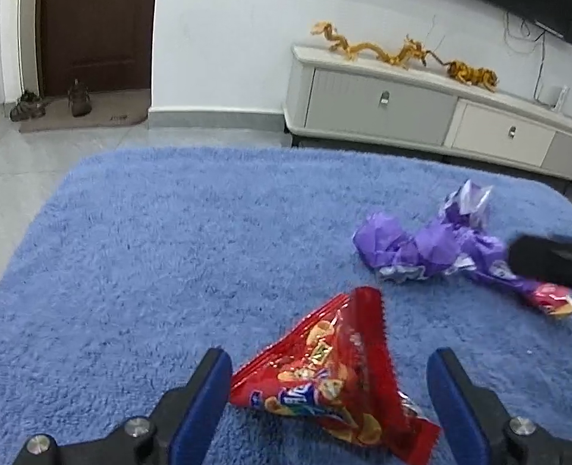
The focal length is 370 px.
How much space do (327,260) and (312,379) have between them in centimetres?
12.0

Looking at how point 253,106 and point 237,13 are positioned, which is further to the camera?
point 253,106

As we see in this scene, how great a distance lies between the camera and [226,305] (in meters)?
0.199

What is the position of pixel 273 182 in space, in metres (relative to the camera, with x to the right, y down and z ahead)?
(-0.011, -0.042, 0.307)

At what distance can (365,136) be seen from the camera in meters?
1.352

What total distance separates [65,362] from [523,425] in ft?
0.638

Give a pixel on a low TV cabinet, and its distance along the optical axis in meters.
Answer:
(443, 113), 1.302 meters

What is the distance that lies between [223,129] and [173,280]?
1.468m

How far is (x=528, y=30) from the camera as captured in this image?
4.292ft

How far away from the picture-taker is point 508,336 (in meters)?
0.194

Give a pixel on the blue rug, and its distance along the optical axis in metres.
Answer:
(157,244), 0.233 metres

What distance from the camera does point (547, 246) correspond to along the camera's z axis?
0.115 m

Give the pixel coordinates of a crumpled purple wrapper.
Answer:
[431, 244]

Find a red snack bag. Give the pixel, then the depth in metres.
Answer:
[336,380], 0.116 metres

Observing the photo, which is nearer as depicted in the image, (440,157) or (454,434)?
(454,434)

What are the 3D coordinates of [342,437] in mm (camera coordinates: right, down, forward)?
(22, 84, 132)

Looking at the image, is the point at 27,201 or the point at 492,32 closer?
the point at 27,201

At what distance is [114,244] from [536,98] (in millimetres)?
2083

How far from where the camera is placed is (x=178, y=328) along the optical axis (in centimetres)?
18.2

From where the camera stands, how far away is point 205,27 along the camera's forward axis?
1.306 metres

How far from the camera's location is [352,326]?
0.117 m
